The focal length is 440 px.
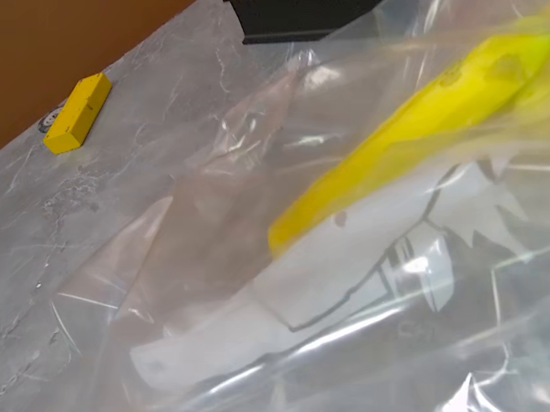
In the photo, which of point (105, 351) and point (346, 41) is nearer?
point (105, 351)

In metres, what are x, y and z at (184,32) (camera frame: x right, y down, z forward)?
(-0.091, -0.170, 0.517)

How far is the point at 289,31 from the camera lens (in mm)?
400

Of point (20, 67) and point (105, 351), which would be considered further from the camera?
point (20, 67)

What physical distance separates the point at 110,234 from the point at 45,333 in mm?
72

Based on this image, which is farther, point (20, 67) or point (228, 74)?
point (20, 67)

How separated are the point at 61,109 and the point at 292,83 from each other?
27.3 centimetres

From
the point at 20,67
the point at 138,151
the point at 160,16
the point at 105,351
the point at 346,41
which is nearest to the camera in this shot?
the point at 105,351

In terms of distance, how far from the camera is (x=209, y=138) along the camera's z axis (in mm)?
352

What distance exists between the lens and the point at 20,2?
530 mm

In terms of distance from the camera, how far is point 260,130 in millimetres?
324

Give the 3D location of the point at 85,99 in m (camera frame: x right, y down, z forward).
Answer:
(-0.173, -0.090, 0.461)

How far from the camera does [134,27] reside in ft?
1.956

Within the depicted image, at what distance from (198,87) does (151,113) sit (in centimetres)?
4.6

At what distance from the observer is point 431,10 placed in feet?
1.037

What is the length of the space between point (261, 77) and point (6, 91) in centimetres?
32.2

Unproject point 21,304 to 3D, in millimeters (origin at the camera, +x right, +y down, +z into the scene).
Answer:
(-163, 62, 309)

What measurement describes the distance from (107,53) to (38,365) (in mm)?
415

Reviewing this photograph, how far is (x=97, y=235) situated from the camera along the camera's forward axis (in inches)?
12.88

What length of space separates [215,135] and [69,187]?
13.2 centimetres

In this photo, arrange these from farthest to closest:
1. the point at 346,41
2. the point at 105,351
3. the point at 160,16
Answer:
the point at 160,16 > the point at 346,41 > the point at 105,351

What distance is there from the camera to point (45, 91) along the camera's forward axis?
22.20 inches

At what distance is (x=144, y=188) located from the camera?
344mm
